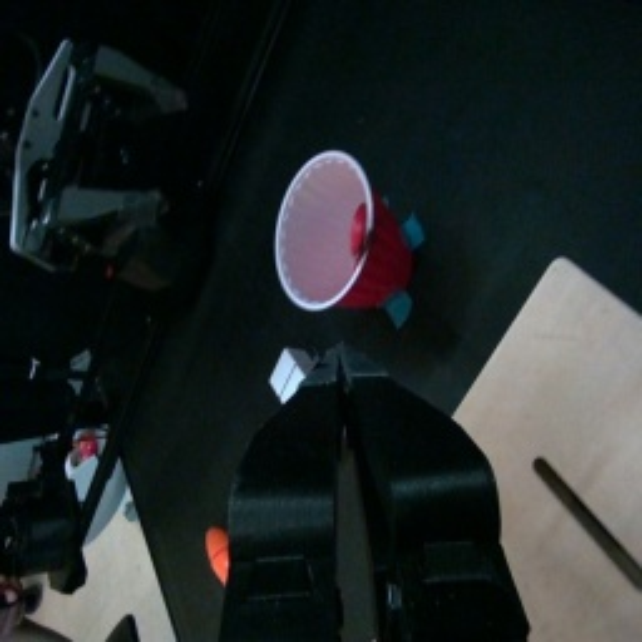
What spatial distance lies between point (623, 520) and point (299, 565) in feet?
0.639

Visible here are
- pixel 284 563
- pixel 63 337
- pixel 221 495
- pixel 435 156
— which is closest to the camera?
pixel 284 563

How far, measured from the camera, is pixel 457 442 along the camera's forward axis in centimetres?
8.2

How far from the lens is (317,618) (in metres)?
0.065

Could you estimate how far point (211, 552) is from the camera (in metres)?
0.487

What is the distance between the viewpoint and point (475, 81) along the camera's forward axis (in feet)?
1.242

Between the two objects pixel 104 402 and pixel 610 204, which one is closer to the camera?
pixel 610 204

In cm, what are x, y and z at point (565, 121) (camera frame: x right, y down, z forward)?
(20.2, -12.3, 32.4)

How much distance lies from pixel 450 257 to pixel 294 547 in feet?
1.105

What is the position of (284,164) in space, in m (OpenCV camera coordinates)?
(-0.052, -0.158, 0.535)

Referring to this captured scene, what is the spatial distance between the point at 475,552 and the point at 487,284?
1.009ft

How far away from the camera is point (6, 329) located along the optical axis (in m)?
0.684

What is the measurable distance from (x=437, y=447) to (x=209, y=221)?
59.0 centimetres

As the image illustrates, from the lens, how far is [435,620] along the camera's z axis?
0.209ft

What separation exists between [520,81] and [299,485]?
38.0cm

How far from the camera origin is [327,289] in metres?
0.369

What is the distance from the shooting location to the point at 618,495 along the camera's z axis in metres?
0.191

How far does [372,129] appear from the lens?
1.473 feet

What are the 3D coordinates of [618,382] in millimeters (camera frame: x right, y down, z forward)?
(148, 24, 196)

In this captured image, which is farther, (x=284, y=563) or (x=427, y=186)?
(x=427, y=186)

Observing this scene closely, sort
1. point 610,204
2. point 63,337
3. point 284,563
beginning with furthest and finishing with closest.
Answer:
point 63,337
point 610,204
point 284,563

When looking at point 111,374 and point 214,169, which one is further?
point 111,374
